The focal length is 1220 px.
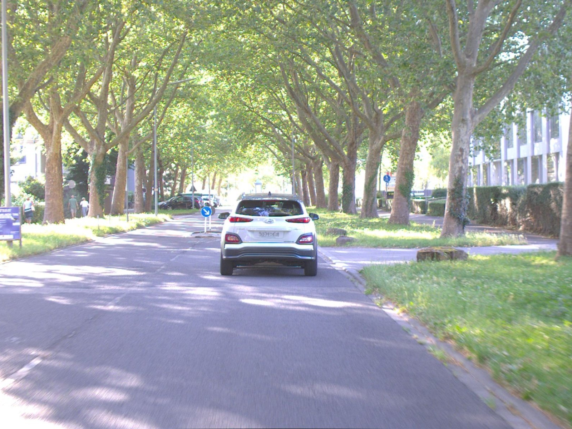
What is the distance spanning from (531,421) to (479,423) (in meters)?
0.41

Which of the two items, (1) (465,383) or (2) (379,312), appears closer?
(1) (465,383)

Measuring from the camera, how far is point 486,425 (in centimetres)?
828

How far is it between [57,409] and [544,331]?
18.2 feet

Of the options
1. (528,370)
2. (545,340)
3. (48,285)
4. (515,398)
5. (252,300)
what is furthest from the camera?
(48,285)

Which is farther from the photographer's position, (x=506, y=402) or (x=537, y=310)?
(x=537, y=310)

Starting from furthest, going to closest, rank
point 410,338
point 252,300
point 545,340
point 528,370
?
1. point 252,300
2. point 410,338
3. point 545,340
4. point 528,370

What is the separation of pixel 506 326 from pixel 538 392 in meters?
3.69

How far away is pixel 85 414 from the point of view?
8483 millimetres

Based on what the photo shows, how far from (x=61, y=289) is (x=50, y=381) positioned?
1003 centimetres

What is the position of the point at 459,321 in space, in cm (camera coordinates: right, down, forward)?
(193, 119, 1365)

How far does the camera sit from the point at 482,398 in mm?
9516

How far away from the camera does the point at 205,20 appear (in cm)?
5800

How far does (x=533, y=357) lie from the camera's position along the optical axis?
35.0 ft

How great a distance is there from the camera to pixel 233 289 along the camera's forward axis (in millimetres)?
19702

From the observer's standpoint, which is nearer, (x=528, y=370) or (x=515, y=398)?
(x=515, y=398)

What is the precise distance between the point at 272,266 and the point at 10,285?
491 cm

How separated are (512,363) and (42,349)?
465cm

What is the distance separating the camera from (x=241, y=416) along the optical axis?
8.45 meters

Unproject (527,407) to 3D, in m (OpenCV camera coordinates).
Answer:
(1.75, 1.39, 8.92)

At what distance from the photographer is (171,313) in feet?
51.7

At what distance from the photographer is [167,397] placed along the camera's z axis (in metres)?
9.25

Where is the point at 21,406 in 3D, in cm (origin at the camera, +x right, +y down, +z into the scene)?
(-191, 137, 881)
